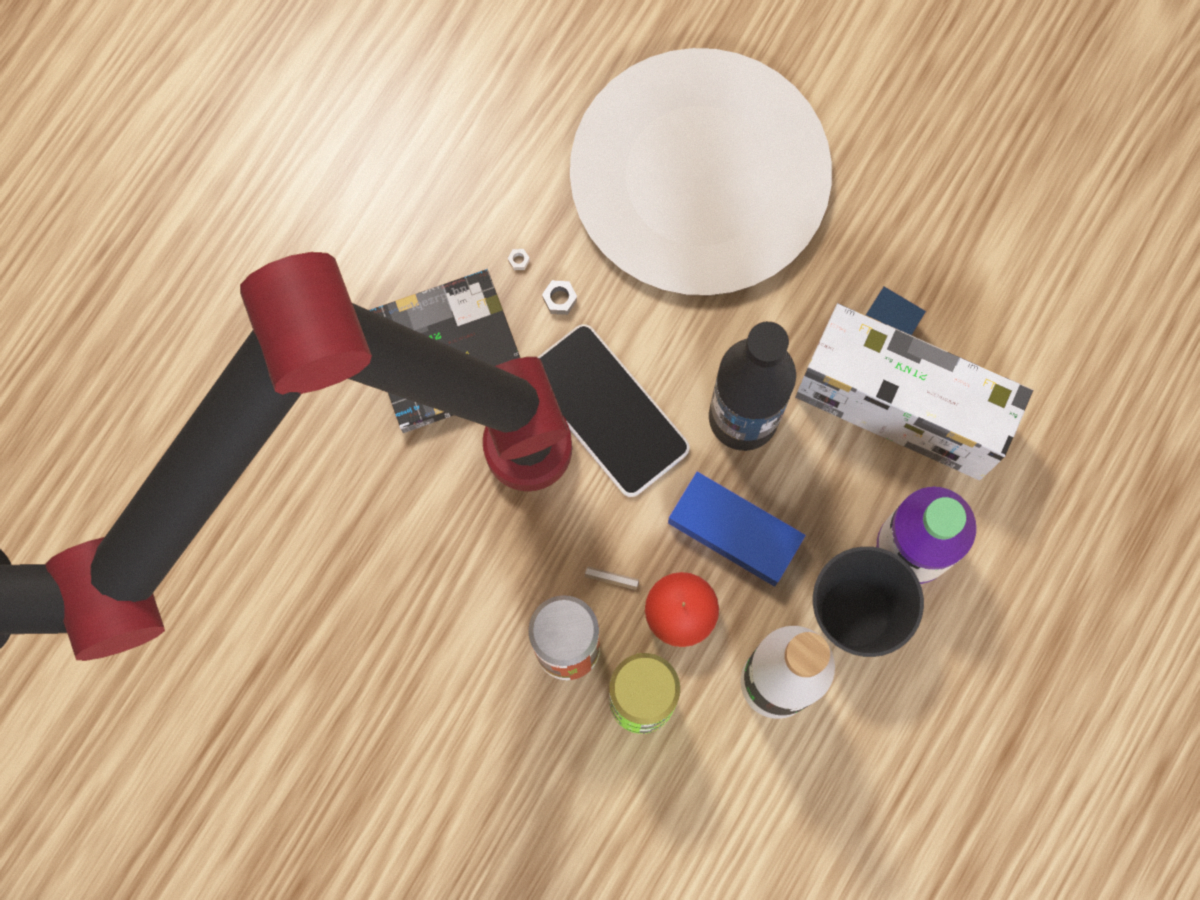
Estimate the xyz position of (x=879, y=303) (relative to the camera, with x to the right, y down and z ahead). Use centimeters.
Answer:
(23.3, -12.2, 145.0)

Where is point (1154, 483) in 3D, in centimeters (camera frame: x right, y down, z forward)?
(46.5, 2.8, 145.8)

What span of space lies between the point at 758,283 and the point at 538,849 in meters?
0.510

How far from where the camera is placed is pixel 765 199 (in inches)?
59.44

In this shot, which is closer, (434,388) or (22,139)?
(434,388)

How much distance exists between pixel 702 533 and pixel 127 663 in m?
0.485

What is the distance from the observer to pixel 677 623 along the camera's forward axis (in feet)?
4.536

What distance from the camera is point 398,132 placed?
1.529 metres

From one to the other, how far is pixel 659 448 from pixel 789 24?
16.00 inches

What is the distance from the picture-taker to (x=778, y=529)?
142.3 cm

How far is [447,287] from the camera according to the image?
1.473 metres

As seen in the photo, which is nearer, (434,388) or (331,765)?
(434,388)

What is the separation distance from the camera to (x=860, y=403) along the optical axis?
1406 millimetres

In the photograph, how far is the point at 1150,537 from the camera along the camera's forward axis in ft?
4.752

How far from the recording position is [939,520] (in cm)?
131.1

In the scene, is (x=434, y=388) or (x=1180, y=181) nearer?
(x=434, y=388)

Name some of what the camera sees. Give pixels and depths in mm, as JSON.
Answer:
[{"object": "phone", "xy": [611, 412], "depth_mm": 1465}, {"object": "cup", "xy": [868, 601], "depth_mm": 1434}]

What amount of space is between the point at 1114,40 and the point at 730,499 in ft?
1.795
